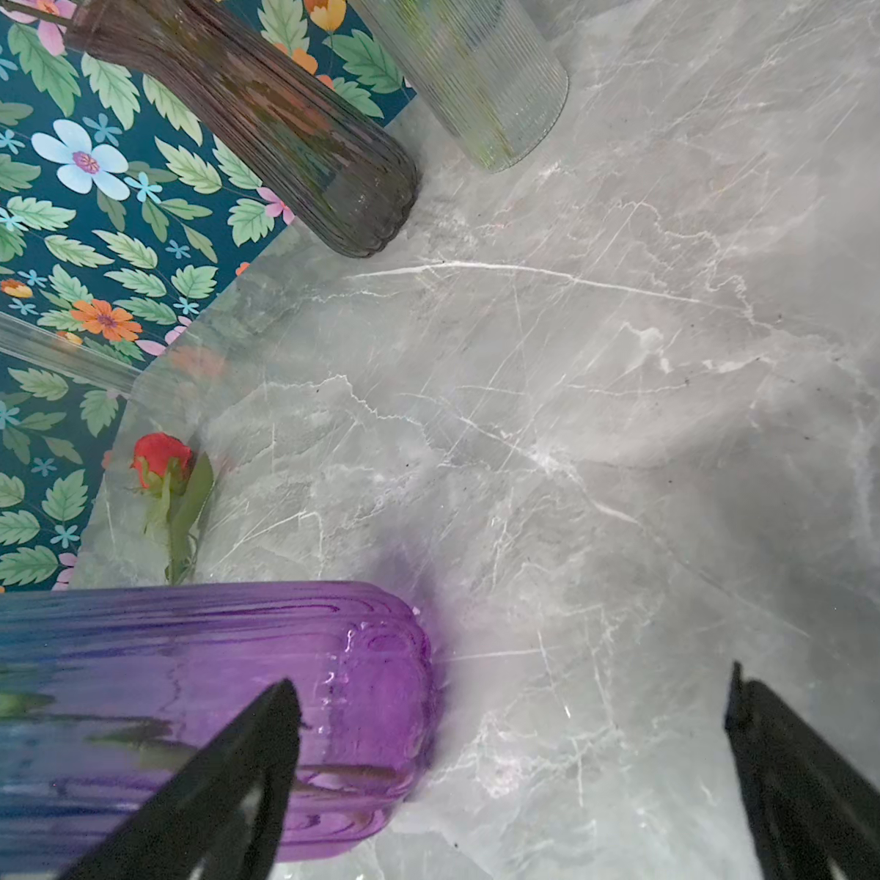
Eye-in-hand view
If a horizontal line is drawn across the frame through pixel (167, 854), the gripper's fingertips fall above it.
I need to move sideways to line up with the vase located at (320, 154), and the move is 0.137m to the left.
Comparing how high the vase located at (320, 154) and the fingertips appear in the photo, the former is higher.
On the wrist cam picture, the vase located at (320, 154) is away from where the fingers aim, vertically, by 0.092m up.
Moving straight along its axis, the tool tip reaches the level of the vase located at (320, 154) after 0.350m.
